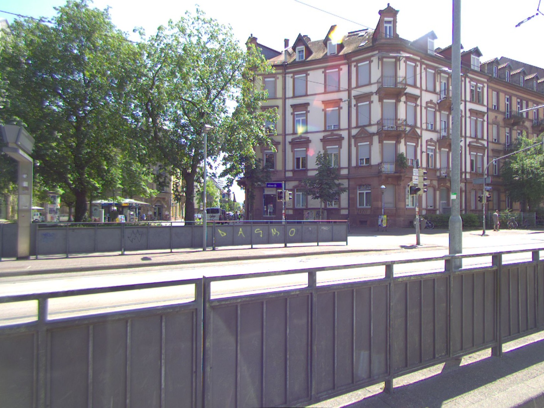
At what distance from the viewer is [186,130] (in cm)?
1895

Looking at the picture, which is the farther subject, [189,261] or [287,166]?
[287,166]

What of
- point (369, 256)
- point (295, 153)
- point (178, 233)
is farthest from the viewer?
point (295, 153)

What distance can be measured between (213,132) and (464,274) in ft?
48.4

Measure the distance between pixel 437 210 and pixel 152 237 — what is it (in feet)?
95.6

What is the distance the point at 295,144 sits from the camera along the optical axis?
33.8m

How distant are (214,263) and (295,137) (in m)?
26.1

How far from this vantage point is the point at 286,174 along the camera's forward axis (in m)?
34.2

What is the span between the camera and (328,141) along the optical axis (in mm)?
32324

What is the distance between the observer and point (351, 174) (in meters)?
31.0

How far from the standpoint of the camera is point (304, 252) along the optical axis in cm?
1118

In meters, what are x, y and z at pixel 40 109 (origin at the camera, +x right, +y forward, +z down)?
(-12.05, 18.34, -4.74)

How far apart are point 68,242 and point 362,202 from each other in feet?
82.5

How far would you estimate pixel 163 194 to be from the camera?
2606 inches

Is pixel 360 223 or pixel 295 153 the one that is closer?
pixel 360 223

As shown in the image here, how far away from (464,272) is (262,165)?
2434 cm

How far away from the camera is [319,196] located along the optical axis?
91.5 ft

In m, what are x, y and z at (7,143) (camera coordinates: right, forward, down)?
(-6.15, 8.22, -1.34)

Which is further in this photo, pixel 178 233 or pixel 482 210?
pixel 482 210

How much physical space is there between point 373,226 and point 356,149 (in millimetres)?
7774

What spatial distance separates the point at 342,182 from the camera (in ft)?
104

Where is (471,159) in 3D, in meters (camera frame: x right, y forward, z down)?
(21.41, 34.79, -4.62)

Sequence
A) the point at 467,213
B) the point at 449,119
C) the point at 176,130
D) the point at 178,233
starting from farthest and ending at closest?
1. the point at 467,213
2. the point at 176,130
3. the point at 178,233
4. the point at 449,119
